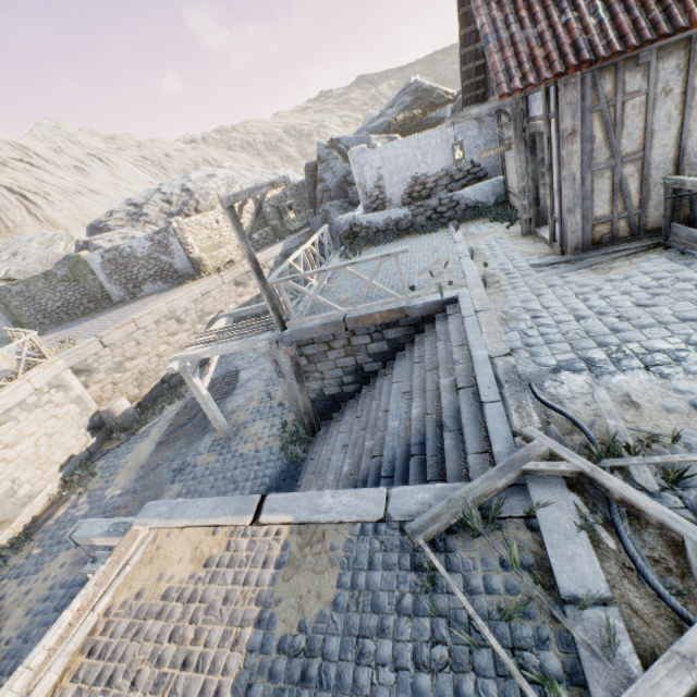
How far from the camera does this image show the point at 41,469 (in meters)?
11.1

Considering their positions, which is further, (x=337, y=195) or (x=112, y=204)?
(x=112, y=204)

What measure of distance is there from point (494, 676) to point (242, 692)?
1662 millimetres

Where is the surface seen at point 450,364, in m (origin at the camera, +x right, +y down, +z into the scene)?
(1.60, 0.25, 5.47)

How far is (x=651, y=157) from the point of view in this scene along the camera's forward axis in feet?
18.5

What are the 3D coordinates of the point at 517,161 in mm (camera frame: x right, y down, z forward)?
(3776, -4164, 7770)

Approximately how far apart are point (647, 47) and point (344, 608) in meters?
7.96

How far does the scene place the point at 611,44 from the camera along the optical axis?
501 centimetres

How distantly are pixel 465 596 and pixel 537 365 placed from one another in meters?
2.81

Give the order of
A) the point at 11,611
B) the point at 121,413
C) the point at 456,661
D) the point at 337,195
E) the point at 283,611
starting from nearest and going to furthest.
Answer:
the point at 456,661 → the point at 283,611 → the point at 11,611 → the point at 121,413 → the point at 337,195

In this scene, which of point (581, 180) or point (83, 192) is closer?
point (581, 180)

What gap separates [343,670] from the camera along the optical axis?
229 centimetres

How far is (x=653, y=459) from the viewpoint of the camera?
2.77 m

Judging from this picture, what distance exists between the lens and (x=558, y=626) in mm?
2150

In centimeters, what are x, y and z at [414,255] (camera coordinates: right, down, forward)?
(191, -269, 1009)

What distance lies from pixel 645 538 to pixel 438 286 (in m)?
5.13

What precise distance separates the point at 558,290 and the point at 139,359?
603 inches

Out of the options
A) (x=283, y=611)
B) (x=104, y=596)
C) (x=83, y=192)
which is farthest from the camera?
(x=83, y=192)

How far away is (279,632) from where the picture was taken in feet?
8.58

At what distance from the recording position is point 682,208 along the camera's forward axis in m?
5.91

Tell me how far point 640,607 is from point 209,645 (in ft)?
9.77

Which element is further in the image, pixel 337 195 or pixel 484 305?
pixel 337 195

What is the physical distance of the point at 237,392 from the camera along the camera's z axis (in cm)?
1338
